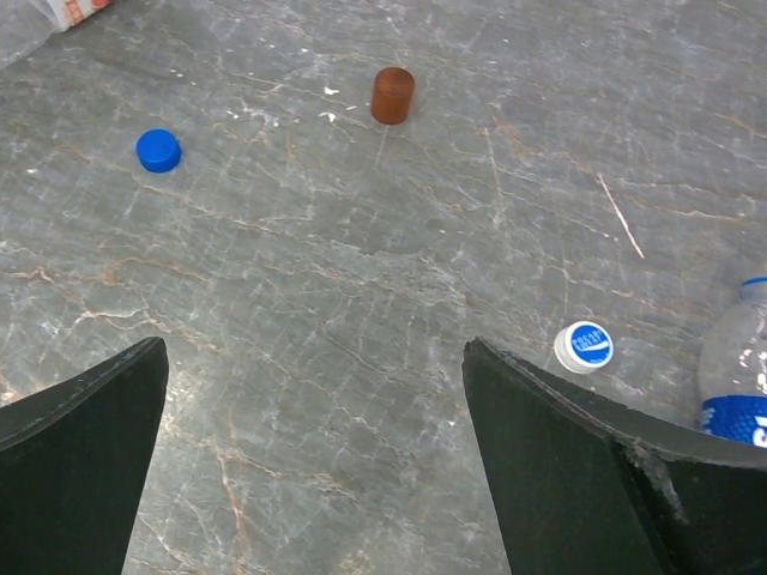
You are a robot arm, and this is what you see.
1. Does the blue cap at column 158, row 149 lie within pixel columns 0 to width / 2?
Yes
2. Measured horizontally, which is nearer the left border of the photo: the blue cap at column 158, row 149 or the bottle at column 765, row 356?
The blue cap
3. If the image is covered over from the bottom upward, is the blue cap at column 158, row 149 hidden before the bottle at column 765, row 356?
No
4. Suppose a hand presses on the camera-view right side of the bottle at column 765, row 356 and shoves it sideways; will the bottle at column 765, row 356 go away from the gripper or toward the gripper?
Toward the gripper
